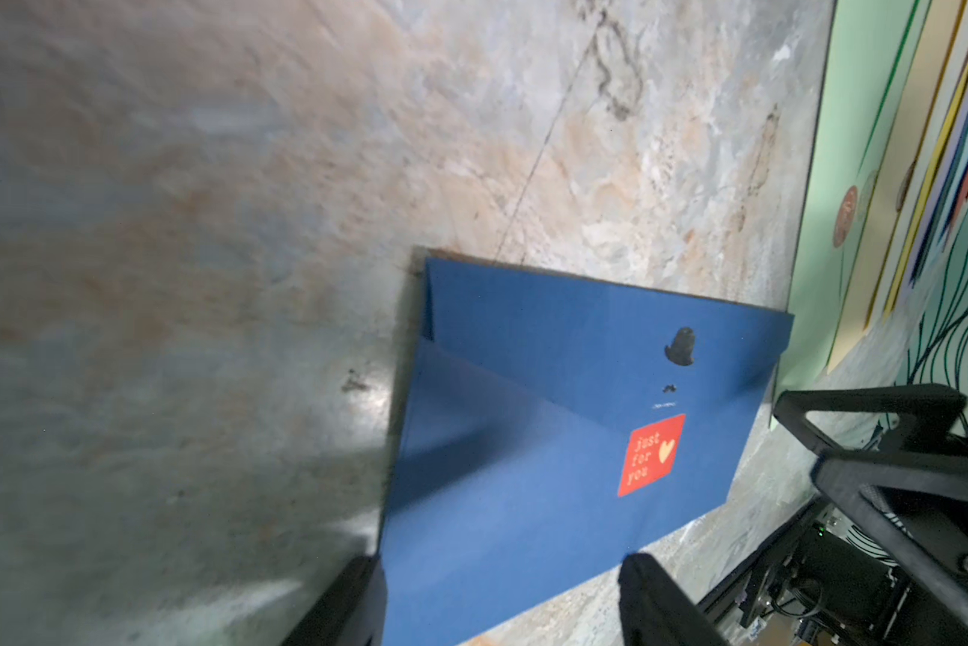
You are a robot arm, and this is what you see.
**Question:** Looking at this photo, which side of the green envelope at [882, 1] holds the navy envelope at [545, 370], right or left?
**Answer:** left

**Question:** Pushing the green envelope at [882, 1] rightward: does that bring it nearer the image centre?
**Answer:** no

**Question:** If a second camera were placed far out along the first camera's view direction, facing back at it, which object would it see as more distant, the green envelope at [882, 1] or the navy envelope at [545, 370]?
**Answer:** the navy envelope

